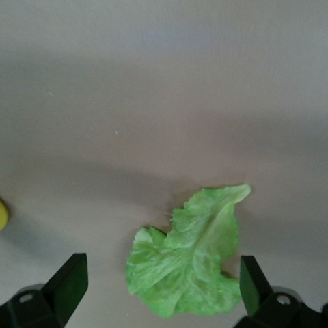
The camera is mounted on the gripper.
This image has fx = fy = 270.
Say the depth of the lettuce leaf located at [188, 262].
248 mm.

Tell me how to nudge the arm so it's aiming right at the lettuce leaf located at [188, 262].
Right 16 mm, down 42 mm.

